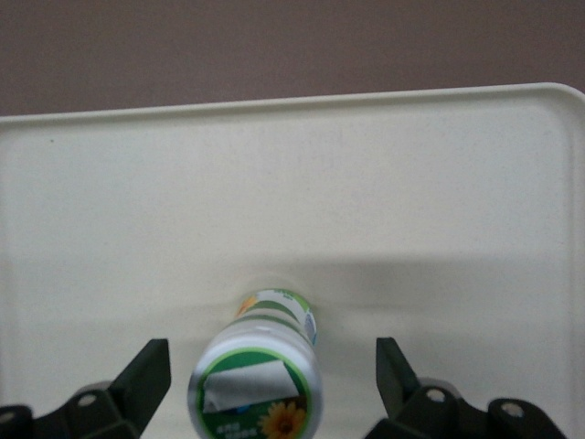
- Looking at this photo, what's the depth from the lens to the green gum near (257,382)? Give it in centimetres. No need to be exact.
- approximately 13cm
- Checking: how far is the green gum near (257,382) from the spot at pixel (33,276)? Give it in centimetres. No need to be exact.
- approximately 19cm
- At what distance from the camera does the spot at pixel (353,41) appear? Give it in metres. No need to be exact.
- approximately 0.21m
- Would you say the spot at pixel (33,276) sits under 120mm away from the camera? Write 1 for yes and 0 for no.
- 0
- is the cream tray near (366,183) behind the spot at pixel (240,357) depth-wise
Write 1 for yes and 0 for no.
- 1
